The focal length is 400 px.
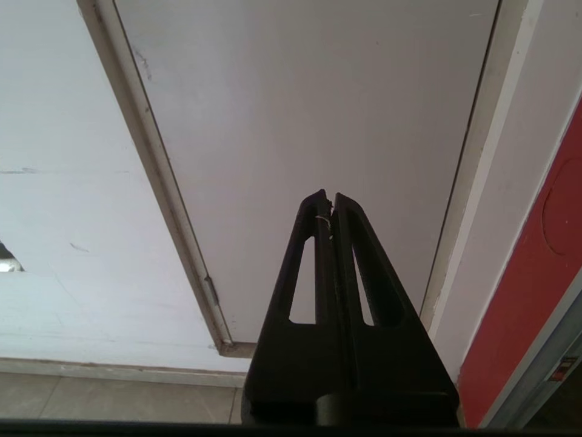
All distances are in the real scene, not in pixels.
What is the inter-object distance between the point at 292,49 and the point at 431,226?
417 mm

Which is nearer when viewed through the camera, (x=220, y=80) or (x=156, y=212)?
(x=220, y=80)

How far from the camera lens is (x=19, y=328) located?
116.3 cm

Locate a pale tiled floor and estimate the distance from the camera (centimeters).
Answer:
[58, 401], 126.6 centimeters

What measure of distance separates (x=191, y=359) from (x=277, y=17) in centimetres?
97.8

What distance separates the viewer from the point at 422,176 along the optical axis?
679 millimetres

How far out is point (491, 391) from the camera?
2.688 feet

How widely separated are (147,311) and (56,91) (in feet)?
1.930

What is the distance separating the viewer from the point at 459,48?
533 mm

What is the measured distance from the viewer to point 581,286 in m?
0.515

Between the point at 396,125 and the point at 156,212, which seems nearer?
the point at 396,125

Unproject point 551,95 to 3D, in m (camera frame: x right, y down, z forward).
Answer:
(0.353, -0.166, 0.526)

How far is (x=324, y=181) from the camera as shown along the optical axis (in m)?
0.707

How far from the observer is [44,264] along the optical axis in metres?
0.921

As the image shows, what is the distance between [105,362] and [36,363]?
25.5 cm

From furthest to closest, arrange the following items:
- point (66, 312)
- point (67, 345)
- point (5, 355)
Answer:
point (5, 355) → point (67, 345) → point (66, 312)

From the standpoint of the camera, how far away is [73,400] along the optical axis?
1264 millimetres

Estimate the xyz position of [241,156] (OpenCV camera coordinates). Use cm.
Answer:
(-8.4, -10.8, 69.0)
